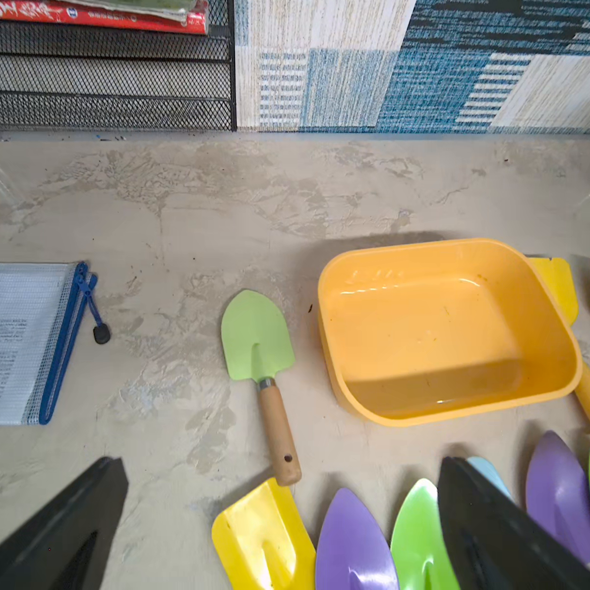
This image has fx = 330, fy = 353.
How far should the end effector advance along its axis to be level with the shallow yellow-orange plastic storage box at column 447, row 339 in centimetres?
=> 24.7 cm
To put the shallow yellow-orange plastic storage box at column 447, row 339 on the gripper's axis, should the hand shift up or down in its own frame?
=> down
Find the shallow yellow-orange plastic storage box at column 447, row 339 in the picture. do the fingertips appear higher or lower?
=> lower
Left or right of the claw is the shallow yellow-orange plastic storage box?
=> right
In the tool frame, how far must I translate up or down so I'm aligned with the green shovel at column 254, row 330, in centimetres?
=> down by 11.4 cm
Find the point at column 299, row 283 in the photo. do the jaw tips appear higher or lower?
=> lower
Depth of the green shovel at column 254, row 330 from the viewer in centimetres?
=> 35.8 cm
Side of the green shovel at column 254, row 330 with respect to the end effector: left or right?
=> left
